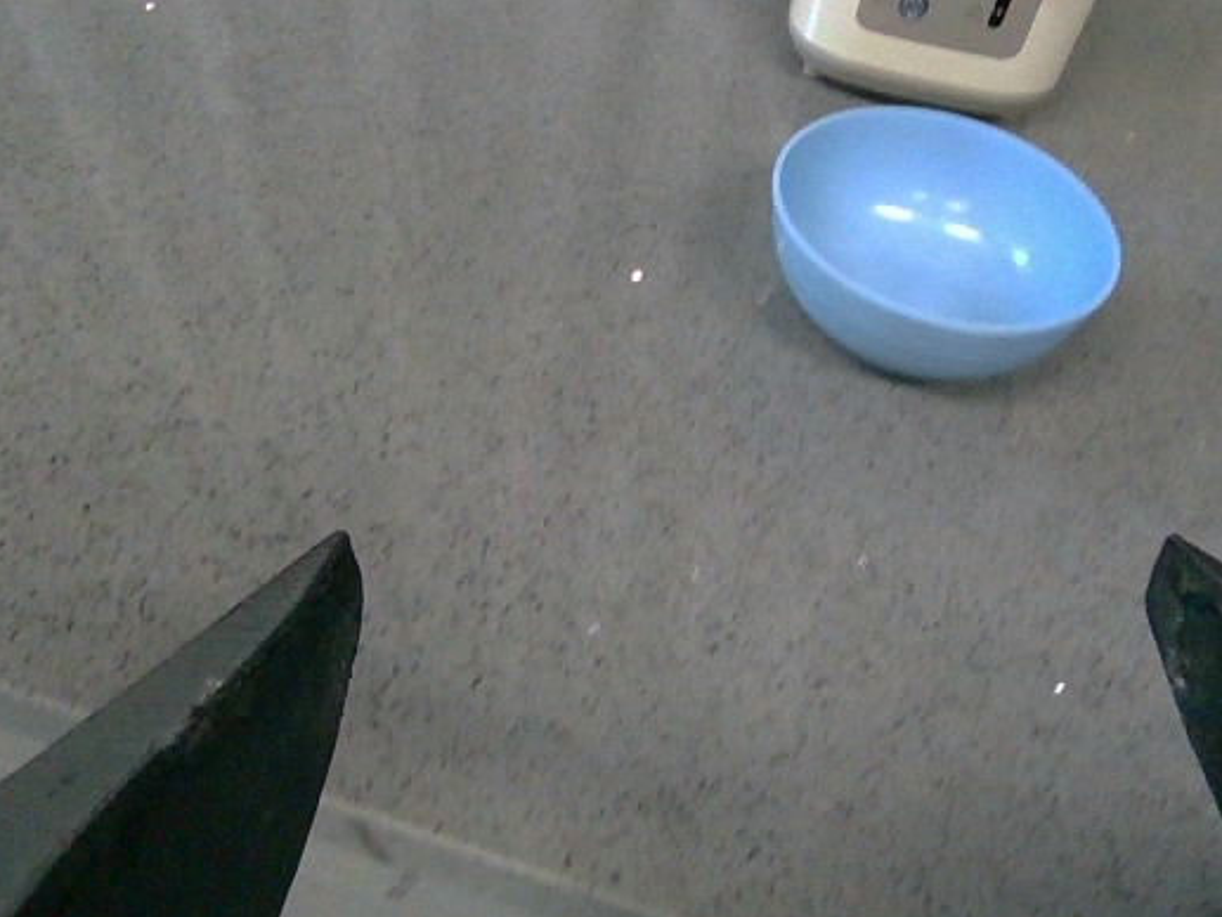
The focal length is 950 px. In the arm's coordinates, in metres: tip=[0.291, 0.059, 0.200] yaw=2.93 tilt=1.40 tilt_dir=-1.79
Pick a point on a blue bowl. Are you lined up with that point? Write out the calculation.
Blue bowl: at (944, 249)
Going straight down, the gripper lands: below the picture
Error right in the picture ≈ 0.128 m
Error up in the picture ≈ 0.282 m
Picture right, in the arm's axes = (cos(yaw), sin(yaw)) = (cos(2.93), sin(2.93)) = (-0.978, 0.210)
Picture up, in the arm's axes = (-sin(yaw), cos(yaw)) = (-0.210, -0.978)
Move = error right * picture right + error up * picture up = 0.128 * (-0.978, 0.210) + 0.282 * (-0.210, -0.978) = (-0.184, -0.249) m
Goal = tip + move = (0.291, 0.059) + (-0.184, -0.249) = (0.107, -0.190) m
Distance to move = sqrt((-0.184)^2 + (-0.249)^2) = 0.310 m
Lined up (within 0.02 m)? 0.310 >= 0.02, so no
